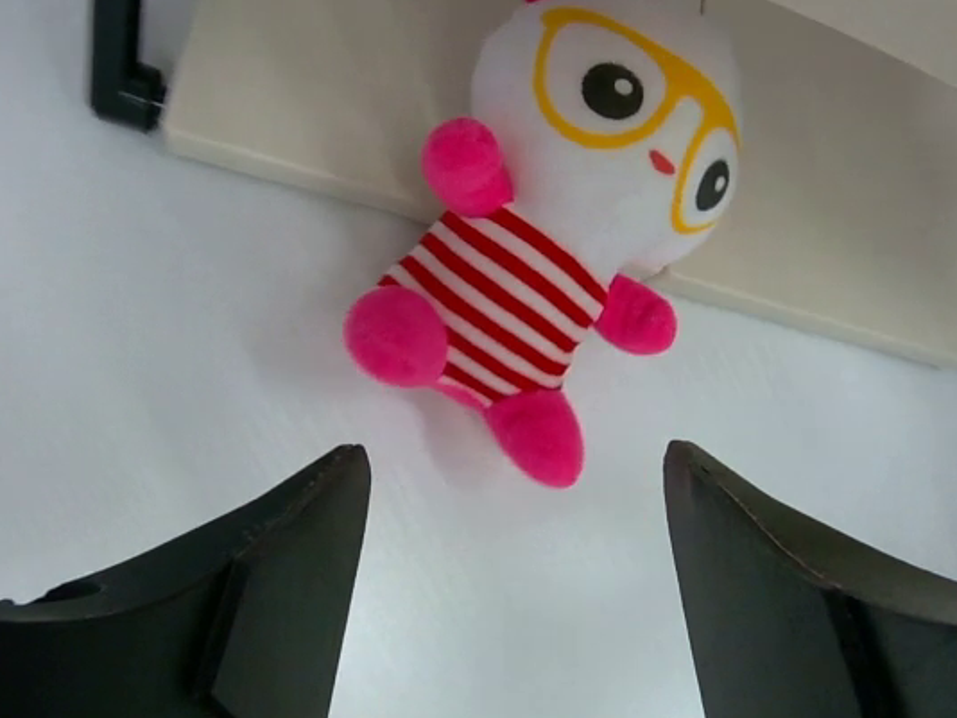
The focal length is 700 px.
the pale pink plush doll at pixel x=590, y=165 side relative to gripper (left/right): right
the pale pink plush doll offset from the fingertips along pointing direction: 13 cm
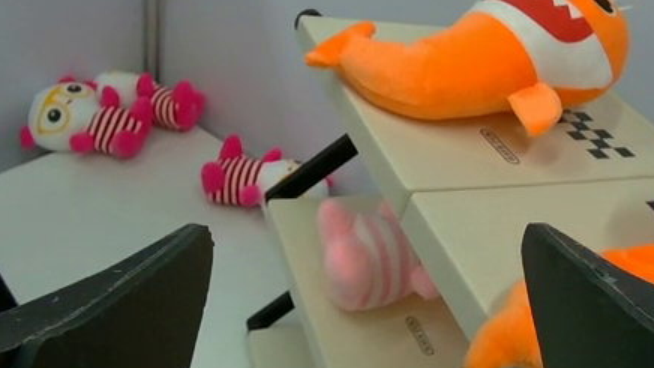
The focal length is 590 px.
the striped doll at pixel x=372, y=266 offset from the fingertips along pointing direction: 15 cm
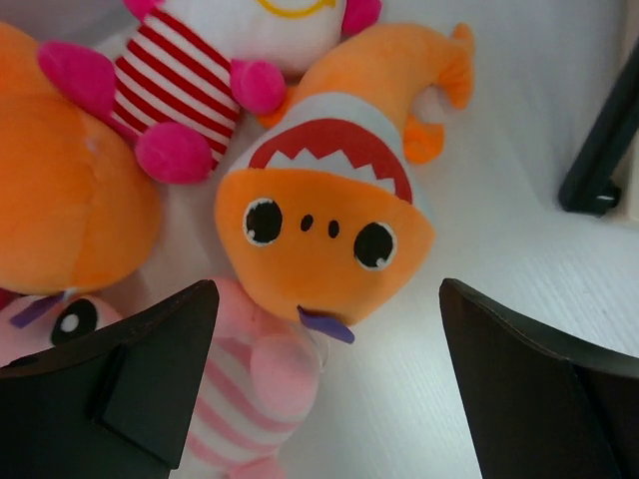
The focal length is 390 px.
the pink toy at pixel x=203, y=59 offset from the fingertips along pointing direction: 14 cm
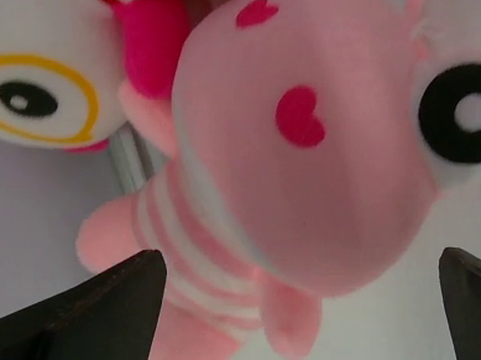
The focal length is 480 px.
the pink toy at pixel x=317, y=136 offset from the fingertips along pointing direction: 2 cm
